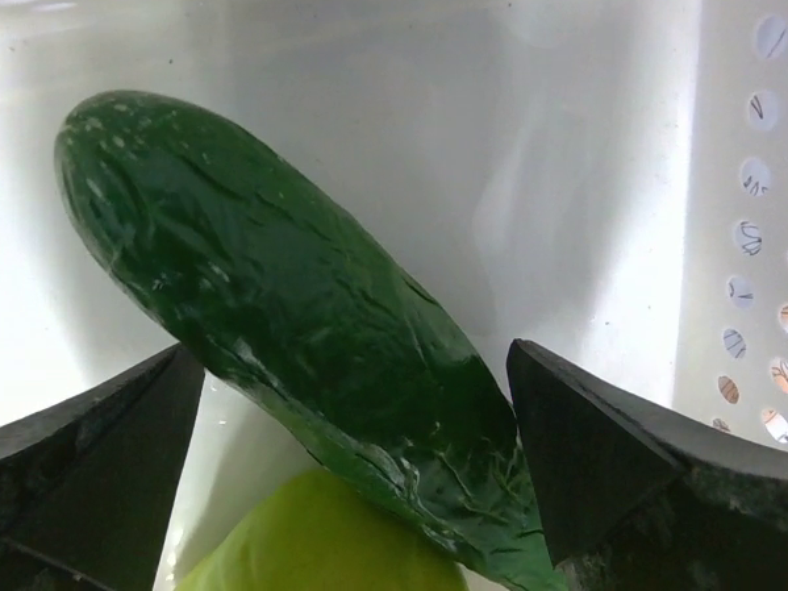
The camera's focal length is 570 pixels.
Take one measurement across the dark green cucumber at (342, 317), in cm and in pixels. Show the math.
Real size ≈ 4.0 cm
Opposite edges: (265, 409), (392, 259)
Size in the image = sqrt((392 - 265)^2 + (409 - 259)^2) = 197 px
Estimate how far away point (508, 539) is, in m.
0.131
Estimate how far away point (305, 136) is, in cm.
13.0
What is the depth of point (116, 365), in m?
0.149
